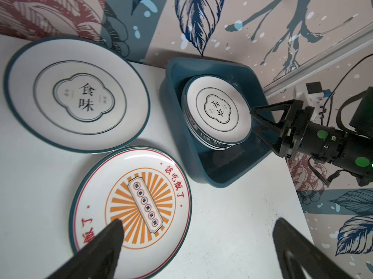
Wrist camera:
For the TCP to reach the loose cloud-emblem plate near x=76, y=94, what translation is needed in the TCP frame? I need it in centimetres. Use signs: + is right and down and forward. (-18.2, -3.3, 18.2)
